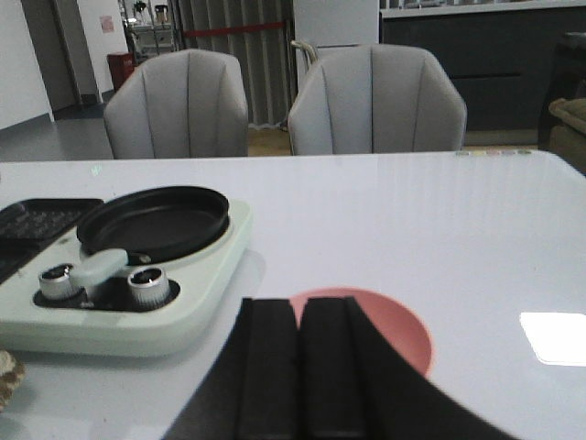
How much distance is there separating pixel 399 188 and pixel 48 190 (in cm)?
63.7

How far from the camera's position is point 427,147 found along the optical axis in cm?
125.1

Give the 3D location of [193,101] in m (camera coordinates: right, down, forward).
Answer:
(-0.320, -0.359, 1.501)

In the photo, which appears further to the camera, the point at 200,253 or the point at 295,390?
the point at 200,253

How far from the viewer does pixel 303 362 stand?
0.296 feet

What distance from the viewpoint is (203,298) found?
15.58 inches

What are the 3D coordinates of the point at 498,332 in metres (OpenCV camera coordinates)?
(0.194, 0.114, 0.423)

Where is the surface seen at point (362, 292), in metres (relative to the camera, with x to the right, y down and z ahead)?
(0.062, 0.072, 0.390)

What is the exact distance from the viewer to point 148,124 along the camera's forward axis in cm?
151.7

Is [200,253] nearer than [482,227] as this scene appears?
Yes

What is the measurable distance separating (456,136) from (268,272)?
84.2 cm

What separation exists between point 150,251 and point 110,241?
0.093 metres

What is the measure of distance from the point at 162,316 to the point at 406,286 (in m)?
0.264

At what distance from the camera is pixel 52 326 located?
379mm

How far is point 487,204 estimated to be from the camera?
681 mm

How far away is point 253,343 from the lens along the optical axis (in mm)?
93

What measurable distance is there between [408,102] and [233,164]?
2.000 feet

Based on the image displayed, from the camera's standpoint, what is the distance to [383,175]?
82.0cm

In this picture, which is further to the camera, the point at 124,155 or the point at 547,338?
the point at 124,155

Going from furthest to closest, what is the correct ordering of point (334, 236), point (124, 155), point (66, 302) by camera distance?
point (124, 155) > point (334, 236) > point (66, 302)

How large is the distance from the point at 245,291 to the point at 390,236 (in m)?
0.219

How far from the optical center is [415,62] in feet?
4.190

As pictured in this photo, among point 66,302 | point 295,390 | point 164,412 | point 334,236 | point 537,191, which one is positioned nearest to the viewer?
point 295,390
